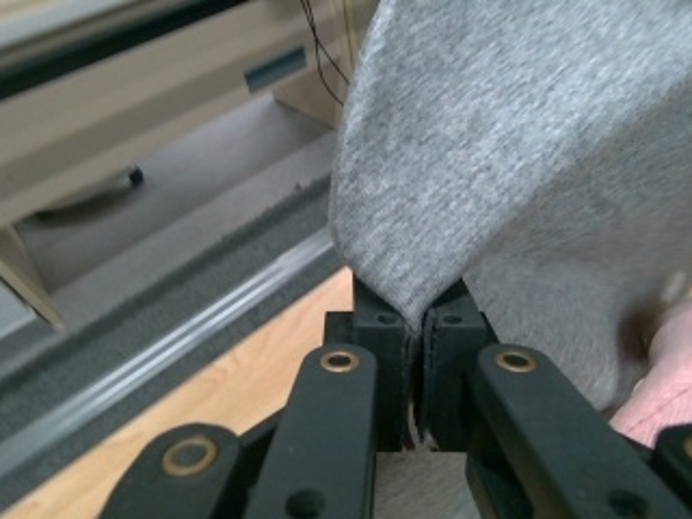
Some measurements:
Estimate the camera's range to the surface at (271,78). Around 1.391 m.
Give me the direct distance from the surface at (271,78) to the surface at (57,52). Around 0.733 m.
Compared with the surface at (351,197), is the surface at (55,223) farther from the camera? Yes.
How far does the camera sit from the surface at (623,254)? Around 0.161 m.
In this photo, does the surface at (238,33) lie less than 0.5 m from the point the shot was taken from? No.
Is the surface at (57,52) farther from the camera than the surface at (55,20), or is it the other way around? The surface at (55,20).
